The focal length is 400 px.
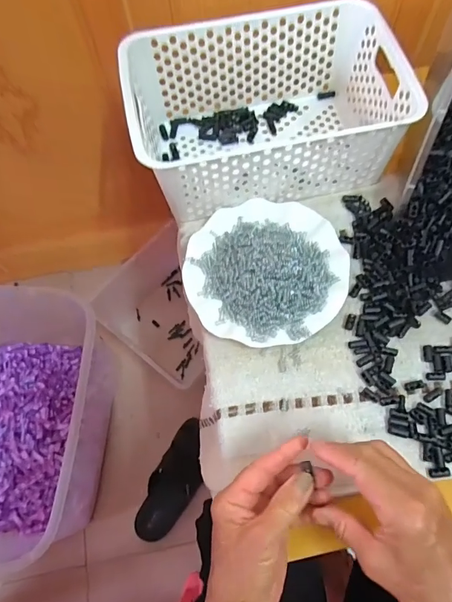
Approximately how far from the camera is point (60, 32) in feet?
1.90

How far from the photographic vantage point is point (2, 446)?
0.79 metres

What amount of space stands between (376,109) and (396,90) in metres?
0.05

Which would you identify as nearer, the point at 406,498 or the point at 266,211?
the point at 406,498

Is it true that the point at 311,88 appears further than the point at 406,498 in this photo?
Yes

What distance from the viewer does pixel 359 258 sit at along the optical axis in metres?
0.48

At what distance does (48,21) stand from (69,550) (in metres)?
0.90

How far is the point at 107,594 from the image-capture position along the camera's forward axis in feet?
2.54

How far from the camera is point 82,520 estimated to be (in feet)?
2.65

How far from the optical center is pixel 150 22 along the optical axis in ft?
1.92

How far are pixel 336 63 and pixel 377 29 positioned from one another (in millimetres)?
79

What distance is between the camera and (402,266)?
45.4 cm

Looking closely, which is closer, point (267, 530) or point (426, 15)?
point (267, 530)

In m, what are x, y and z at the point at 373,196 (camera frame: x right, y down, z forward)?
(0.189, -0.132, 0.517)

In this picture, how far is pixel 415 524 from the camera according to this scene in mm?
240

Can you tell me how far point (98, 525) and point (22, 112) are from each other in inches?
30.45

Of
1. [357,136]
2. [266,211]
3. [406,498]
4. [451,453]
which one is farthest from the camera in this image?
[266,211]

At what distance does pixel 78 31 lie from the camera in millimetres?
582

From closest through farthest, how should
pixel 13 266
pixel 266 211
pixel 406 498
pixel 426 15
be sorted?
pixel 406 498 < pixel 266 211 < pixel 426 15 < pixel 13 266

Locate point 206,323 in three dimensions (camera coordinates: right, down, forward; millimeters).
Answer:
(-21, 25, 437)

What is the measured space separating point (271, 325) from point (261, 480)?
6.51 inches

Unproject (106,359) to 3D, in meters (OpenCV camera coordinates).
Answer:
(-0.267, 0.136, 0.910)

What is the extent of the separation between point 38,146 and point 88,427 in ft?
1.80
